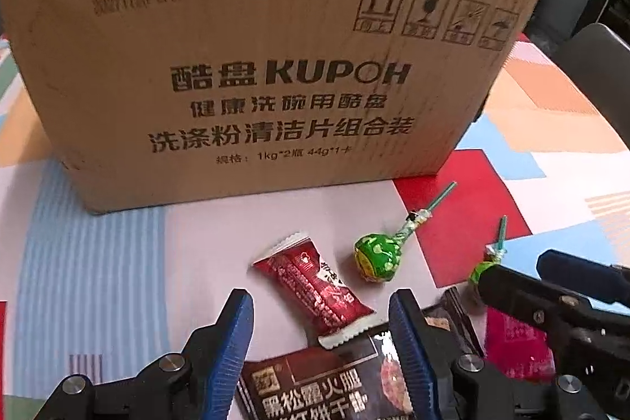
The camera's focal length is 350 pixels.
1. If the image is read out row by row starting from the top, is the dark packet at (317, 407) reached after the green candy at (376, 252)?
yes
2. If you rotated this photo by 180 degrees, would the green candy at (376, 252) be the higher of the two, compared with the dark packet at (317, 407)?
no
